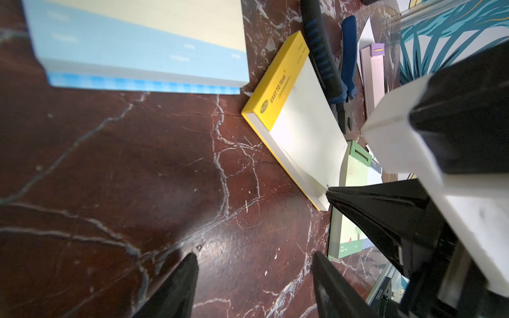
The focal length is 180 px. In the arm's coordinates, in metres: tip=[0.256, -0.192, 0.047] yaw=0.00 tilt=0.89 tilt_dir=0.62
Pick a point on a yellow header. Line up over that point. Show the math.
Yellow header: at (266, 103)
Where the gripper would land: (218, 239)
Offset right in the image ≈ 0.031 m
Offset up in the image ≈ 0.088 m
Image right, in the arm's axes = (cos(yaw), sin(yaw)) = (cos(0.00), sin(0.00)) = (1.000, 0.000)
Image up, in the arm's axes = (-sin(yaw), cos(yaw)) = (0.000, 1.000)
Move = offset right × image right + offset up × image up = 0.031 × (1.000, 0.000) + 0.088 × (0.000, 1.000) = (0.031, 0.088) m
Goal = tip + move = (0.256, -0.192) + (0.031, 0.088) = (0.287, -0.104) m
Length of the move = √(0.031² + 0.088²) = 0.093 m
Already lined up (within 0.02 m)? 0.093 ≥ 0.02, so no
